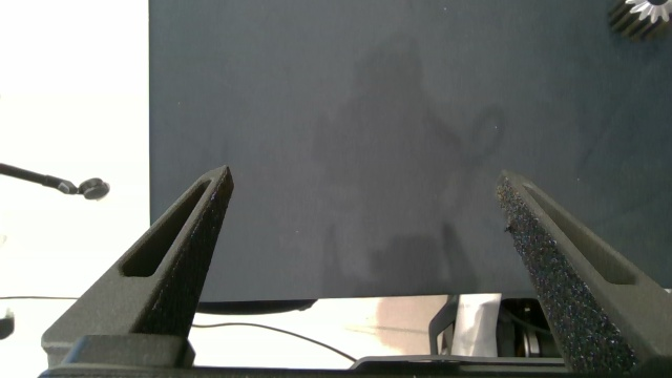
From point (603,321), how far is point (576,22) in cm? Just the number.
32.2
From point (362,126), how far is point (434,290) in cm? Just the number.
16.1
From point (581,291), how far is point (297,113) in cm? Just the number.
29.1
